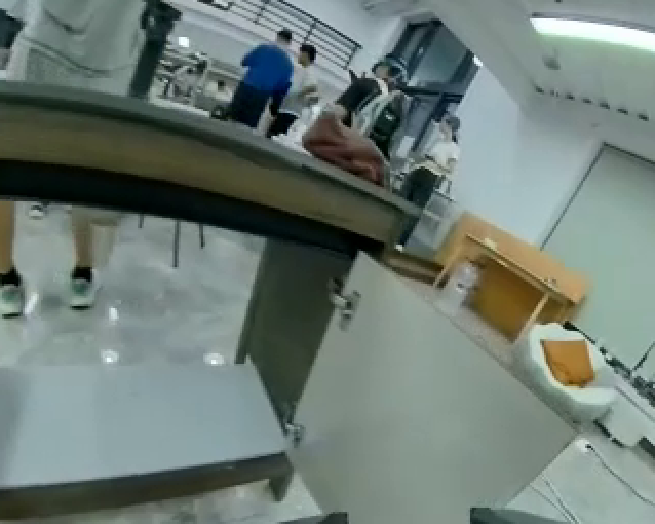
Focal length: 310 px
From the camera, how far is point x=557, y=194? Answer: about 3.138 m
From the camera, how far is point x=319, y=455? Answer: about 0.491 m
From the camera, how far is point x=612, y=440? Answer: about 1.480 m
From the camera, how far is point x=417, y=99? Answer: about 6.014 m
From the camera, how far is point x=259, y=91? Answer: about 3.601 m
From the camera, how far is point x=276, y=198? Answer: about 0.375 m
